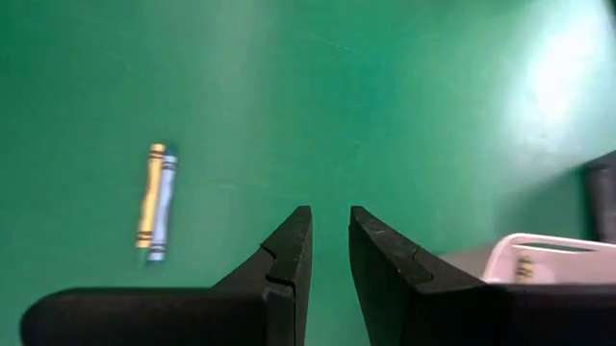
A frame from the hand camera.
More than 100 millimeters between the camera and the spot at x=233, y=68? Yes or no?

Yes.

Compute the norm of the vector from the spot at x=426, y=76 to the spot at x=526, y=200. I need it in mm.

150 millimeters.

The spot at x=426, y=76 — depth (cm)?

30.9 centimeters.

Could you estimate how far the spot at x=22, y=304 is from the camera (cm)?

19.7 centimeters.

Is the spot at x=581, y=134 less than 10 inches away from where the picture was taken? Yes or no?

No.

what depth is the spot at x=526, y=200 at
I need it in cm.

28.8 centimeters.

